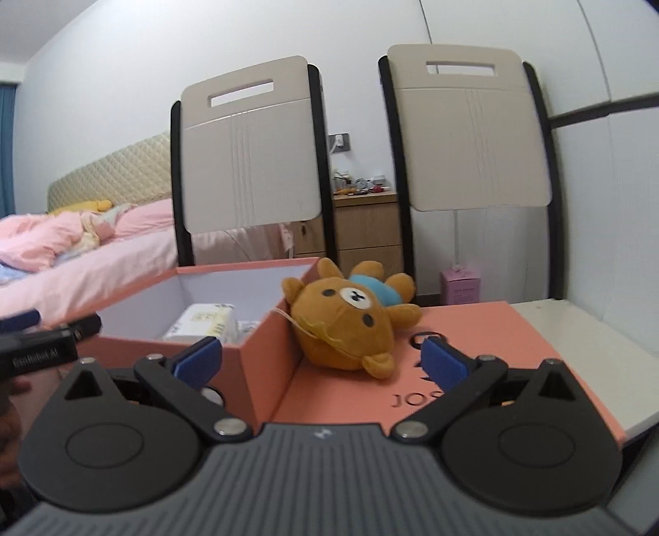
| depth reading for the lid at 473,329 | 0.365 m |
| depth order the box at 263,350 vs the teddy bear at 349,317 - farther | the teddy bear |
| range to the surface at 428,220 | 1.384 m |
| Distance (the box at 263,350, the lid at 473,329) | 0.275 m |
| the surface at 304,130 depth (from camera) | 0.528 m |
